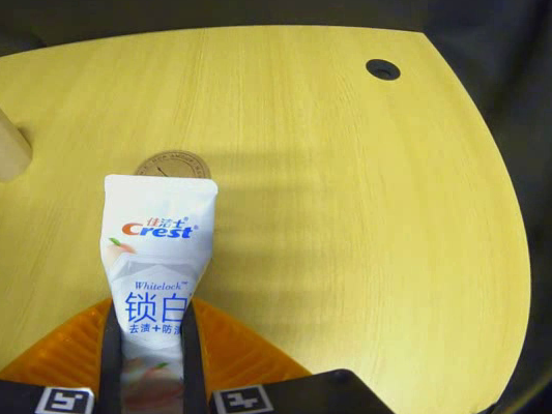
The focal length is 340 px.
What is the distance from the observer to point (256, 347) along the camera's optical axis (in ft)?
0.370

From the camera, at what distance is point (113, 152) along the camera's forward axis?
0.373 m

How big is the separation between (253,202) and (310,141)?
116 millimetres

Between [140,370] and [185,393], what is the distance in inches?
1.31

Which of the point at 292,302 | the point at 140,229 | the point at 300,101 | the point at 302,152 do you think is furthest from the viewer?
the point at 300,101

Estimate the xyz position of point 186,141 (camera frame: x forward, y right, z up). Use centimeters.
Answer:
(39.1, -10.7, 9.1)

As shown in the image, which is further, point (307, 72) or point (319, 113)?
point (307, 72)

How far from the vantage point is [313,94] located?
445 millimetres

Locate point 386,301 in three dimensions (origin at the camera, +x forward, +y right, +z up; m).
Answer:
(0.302, 0.114, -0.103)

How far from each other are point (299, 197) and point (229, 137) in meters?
0.123

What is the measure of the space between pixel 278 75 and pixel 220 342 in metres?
0.447

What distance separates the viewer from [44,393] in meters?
0.058

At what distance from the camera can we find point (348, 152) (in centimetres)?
39.2

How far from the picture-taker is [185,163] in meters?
0.370

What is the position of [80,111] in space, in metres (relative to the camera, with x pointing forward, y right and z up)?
(0.411, -0.282, 0.159)

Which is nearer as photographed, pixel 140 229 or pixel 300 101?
pixel 140 229

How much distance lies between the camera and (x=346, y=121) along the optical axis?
1.379ft

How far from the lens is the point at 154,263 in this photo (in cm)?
11.6

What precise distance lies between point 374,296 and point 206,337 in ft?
0.753

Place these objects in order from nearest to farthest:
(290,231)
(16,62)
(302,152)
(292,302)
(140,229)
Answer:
(140,229) < (292,302) < (290,231) < (302,152) < (16,62)

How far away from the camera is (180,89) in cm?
44.2

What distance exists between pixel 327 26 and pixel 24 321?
674mm

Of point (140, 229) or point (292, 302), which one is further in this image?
point (292, 302)
